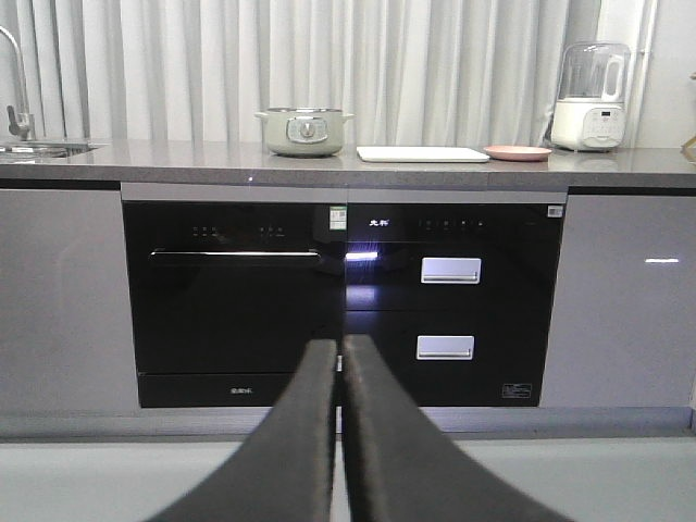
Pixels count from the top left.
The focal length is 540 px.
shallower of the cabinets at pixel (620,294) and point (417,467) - Point (417,467).
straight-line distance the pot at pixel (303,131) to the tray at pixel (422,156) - 1.2 ft.
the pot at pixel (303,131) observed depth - 5.1 ft.
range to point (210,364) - 5.1 ft.
